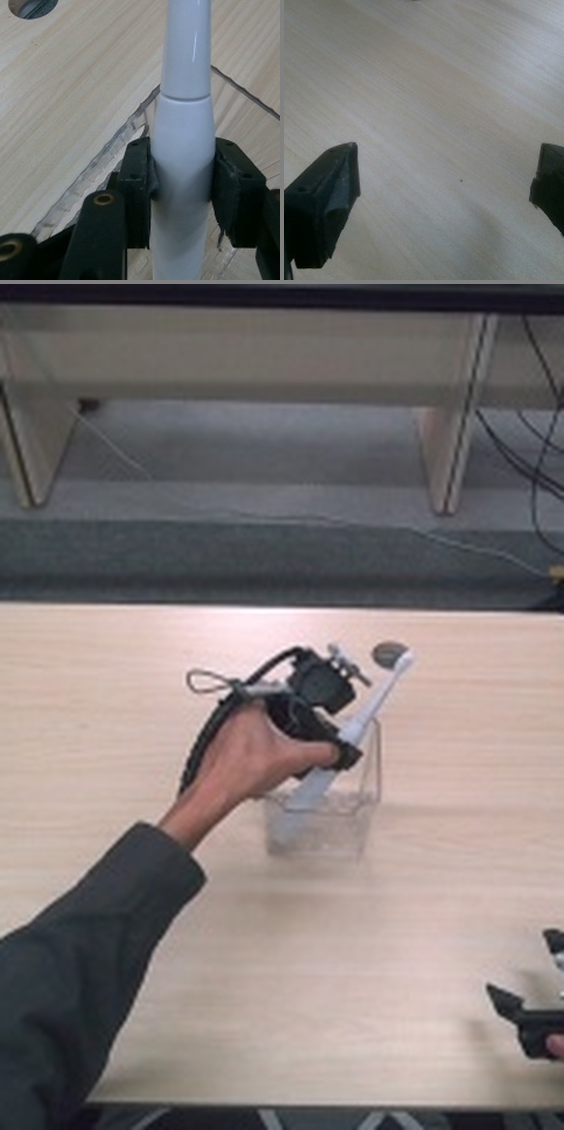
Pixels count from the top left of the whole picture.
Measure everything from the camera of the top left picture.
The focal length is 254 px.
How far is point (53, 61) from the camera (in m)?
0.23
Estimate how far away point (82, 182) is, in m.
0.19
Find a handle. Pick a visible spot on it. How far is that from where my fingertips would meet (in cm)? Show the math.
Where the fingertips would meet: pixel (181, 157), depth ~ 11.4 cm
Handle: pixel (183, 117), depth ~ 8.0 cm
Forward = object depth - fingertip depth = 8.0 - 11.4 = -3.4 cm
Right of the fingertips ~ -0.2 cm
Down from the fingertips ~ -1.5 cm
Straight-line distance = sqrt(forward**2 + right**2 + down**2) = sqrt((-3.4)**2 + (-0.2)**2 + (-1.5)**2) = 3.7 cm
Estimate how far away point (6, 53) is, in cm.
23.0
